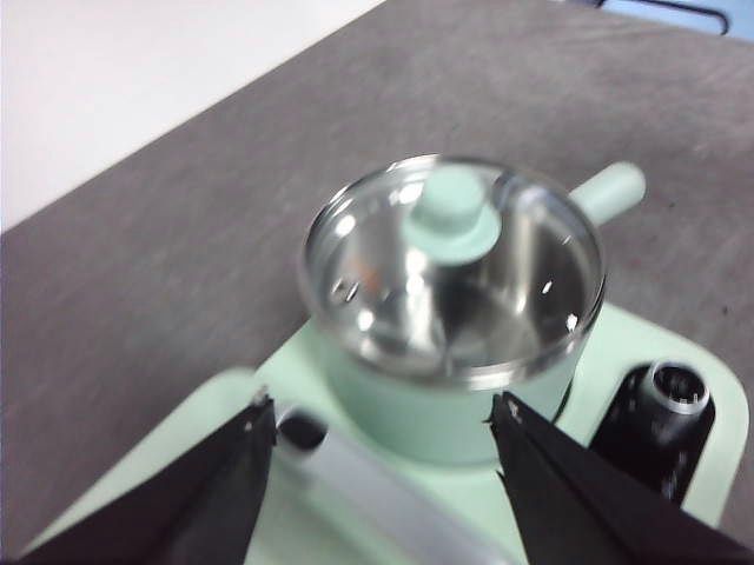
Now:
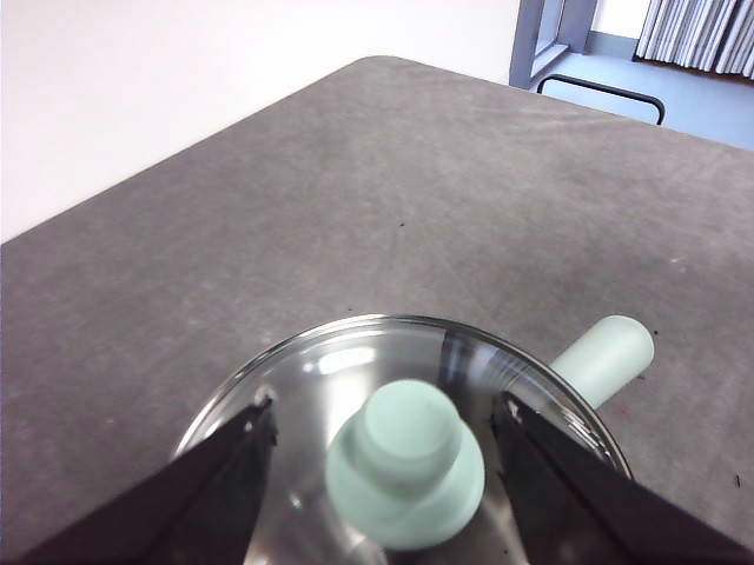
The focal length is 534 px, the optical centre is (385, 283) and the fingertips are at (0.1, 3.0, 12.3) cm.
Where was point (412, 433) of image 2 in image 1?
[454, 196]
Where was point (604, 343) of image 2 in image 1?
[605, 182]
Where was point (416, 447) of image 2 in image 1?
[456, 202]
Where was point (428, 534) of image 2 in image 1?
[462, 253]
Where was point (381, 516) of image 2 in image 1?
[435, 245]
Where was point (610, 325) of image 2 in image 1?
[611, 172]
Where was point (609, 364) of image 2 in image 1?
[607, 197]
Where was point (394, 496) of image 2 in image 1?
[443, 233]
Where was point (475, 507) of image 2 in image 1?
[492, 244]
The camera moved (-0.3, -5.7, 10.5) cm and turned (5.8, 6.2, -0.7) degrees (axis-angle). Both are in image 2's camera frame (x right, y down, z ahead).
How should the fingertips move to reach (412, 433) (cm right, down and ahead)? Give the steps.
Match in image 1: (454, 196)
Lens distortion: small
Corrected for the turn = (454, 196) rotated by (-5.8, -6.2, 0.7) degrees = (396, 252)
Disparity in y = 252 - 433 = -181 px
Pixels from centre = 252 - 283 = -31 px
Depth = (focal length * move down - pixels from centre * move ahead) / disparity = (534 * (-5.7) - (-31) * 10.5) / (-181) = (-3043.8 - (-325.5)) / (-181) = -2718.3 / (-181) = 15.0 cm
Right of the camera = (x - centre x) * depth / focal length = (412 - 385) * 15.0 / 534 = 0.8 cm
Down from the camera = (y - centre y) * depth / focal length = (433 - 283) * 15.0 / 534 = 4.2 cm
Offset = (right, down, depth) - fingertips = (0.8, 4.2, 15.0) - (0.1, 3.0, 12.3) = (0.7, 1.2, 2.7) cm
Between the fingers? no
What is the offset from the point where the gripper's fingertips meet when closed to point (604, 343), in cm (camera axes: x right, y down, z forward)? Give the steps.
Match in image 1: (605, 182)
Lens distortion: small
Corrected for the turn = (605, 182) rotated by (-5.8, -6.2, 0.7) degrees = (538, 242)
Disparity in y = 242 - 343 = -101 px
Pixels from centre = 242 - 283 = -41 px
Depth = (focal length * move down - pixels from centre * move ahead) / disparity = (534 * (-5.7) - (-41) * 10.5) / (-101) = (-3043.8 - (-430.5)) / (-101) = -2613.3 / (-101) = 25.9 cm
Right of the camera = (x - centre x) * depth / focal length = (604 - 385) * 25.9 / 534 = 10.6 cm
Down from the camera = (y - centre y) * depth / focal length = (343 - 283) * 25.9 / 534 = 2.9 cm
Offset = (right, down, depth) - fingertips = (10.6, 2.9, 25.9) - (0.1, 3.0, 12.3) = (10.5, -0.1, 13.6) cm
Between the fingers? no
